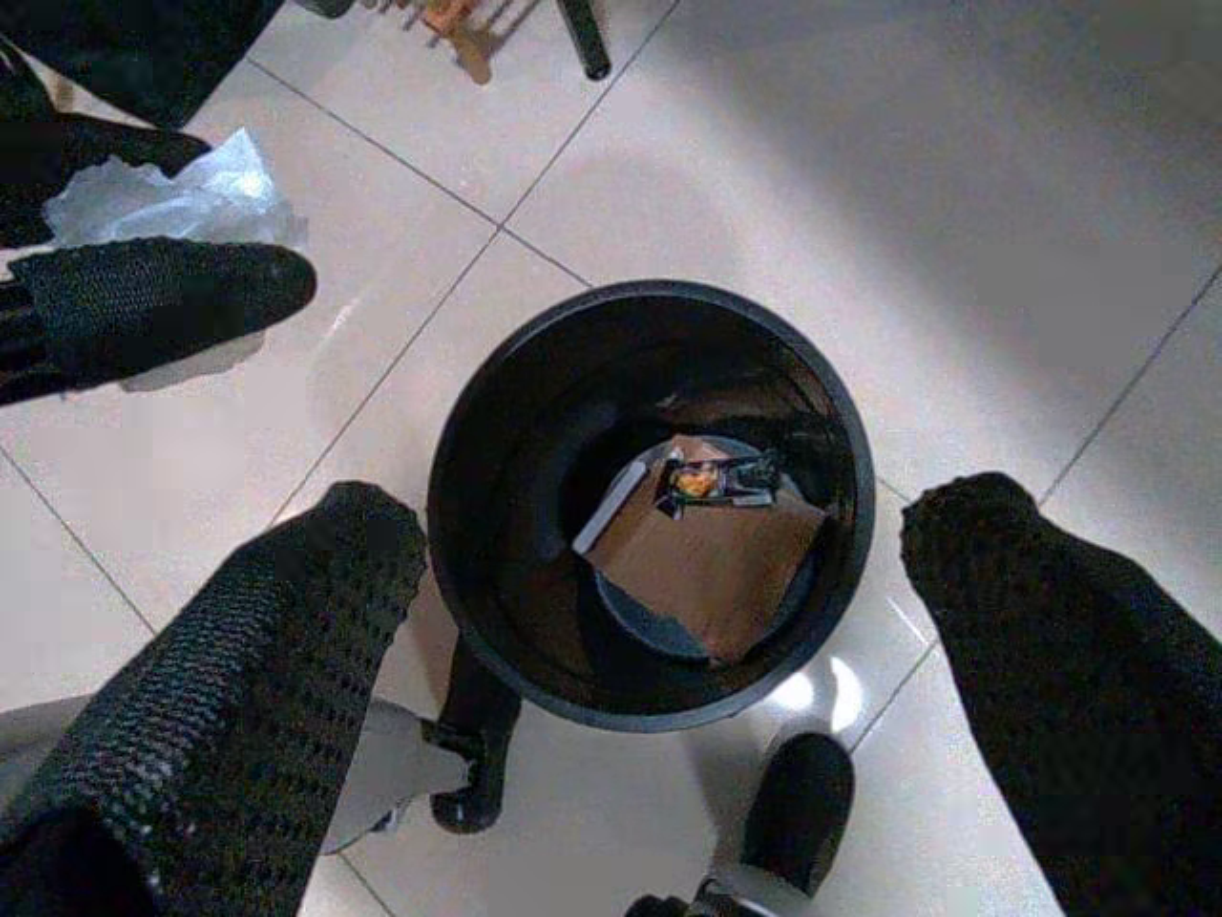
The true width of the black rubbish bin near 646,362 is 9.7 inches.
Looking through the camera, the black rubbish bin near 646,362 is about 20.9 inches away.
